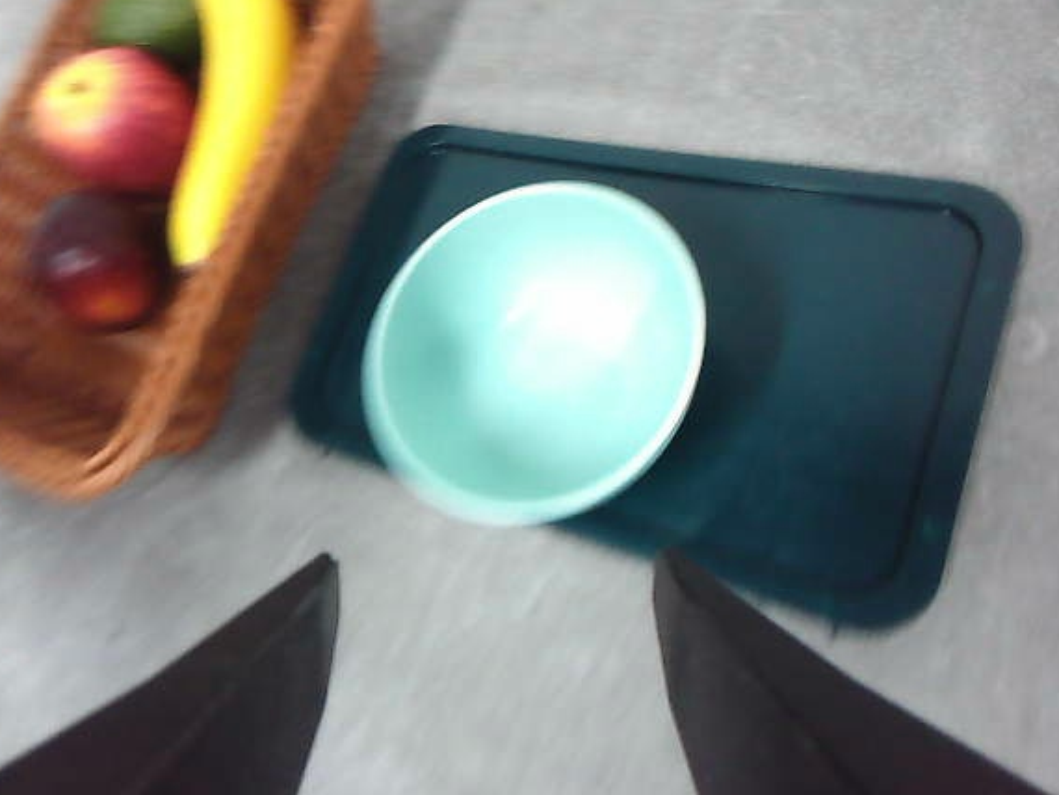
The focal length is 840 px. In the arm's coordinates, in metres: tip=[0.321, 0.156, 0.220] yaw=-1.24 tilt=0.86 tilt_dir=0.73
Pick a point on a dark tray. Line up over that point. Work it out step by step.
Dark tray: at (848, 361)
Going straight down, the gripper lands at: (723, 672)
Error right in the picture ≈ 0.054 m
Error up in the picture ≈ 0.104 m
Picture right, in the arm's axes = (cos(yaw), sin(yaw)) = (cos(-1.24), sin(-1.24)) = (0.325, -0.946)
Picture up, in the arm's axes = (-sin(yaw), cos(yaw)) = (0.946, 0.325)
Move = error right · picture right + error up · picture up = 0.054 · (0.325, -0.946) + 0.104 · (0.946, 0.325) = (0.116, -0.017) m
New position = tip + move = (0.321, 0.156) + (0.116, -0.017) = (0.437, 0.139) m
Distance to move = √(0.116² + (-0.017)²) = 0.117 m
Already lined up (within 0.02 m)? 0.117 ≥ 0.02, so no
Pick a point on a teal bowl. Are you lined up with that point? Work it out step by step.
Teal bowl: at (534, 353)
Going straight down, the gripper lands at: (723, 672)
Error right in the picture ≈ -0.062 m
Error up in the picture ≈ 0.124 m
Picture right, in the arm's axes = (cos(yaw), sin(yaw)) = (cos(-1.24), sin(-1.24)) = (0.325, -0.946)
Picture up, in the arm's axes = (-sin(yaw), cos(yaw)) = (0.946, 0.325)
Move = error right · picture right + error up · picture up = -0.062 · (0.325, -0.946) + 0.124 · (0.946, 0.325) = (0.097, 0.099) m
New position = tip + move = (0.321, 0.156) + (0.097, 0.099) = (0.418, 0.255) m
Distance to move = √(0.097² + 0.099²) = 0.139 m
Lined up (within 0.02 m)? 0.139 ≥ 0.02, so no
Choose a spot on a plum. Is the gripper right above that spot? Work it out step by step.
Plum: at (99, 262)
Going straight down, the gripper lands at: (723, 672)
Error right in the picture ≈ -0.246 m
Error up in the picture ≈ 0.172 m
Picture right, in the arm's axes = (cos(yaw), sin(yaw)) = (cos(-1.24), sin(-1.24)) = (0.325, -0.946)
Picture up, in the arm's axes = (-sin(yaw), cos(yaw)) = (0.946, 0.325)
Move = error right · picture right + error up · picture up = -0.246 · (0.325, -0.946) + 0.172 · (0.946, 0.325) = (0.083, 0.289) m
New position = tip + move = (0.321, 0.156) + (0.083, 0.289) = (0.404, 0.445) m
Distance to move = √(0.083² + 0.289²) = 0.301 m
Lined up (within 0.02 m)? 0.301 ≥ 0.02, so no
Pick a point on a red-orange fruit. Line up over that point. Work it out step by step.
Red-orange fruit: at (114, 117)
Going straight down, the gripper lands at: (723, 672)
Error right in the picture ≈ -0.239 m
Error up in the picture ≈ 0.241 m
Picture right, in the arm's axes = (cos(yaw), sin(yaw)) = (cos(-1.24), sin(-1.24)) = (0.325, -0.946)
Picture up, in the arm's axes = (-sin(yaw), cos(yaw)) = (0.946, 0.325)
Move = error right · picture right + error up · picture up = -0.239 · (0.325, -0.946) + 0.241 · (0.946, 0.325) = (0.150, 0.304) m
New position = tip + move = (0.321, 0.156) + (0.150, 0.304) = (0.471, 0.460) m
Distance to move = √(0.150² + 0.304²) = 0.339 m
Already lined up (within 0.02 m)? 0.339 ≥ 0.02, so no
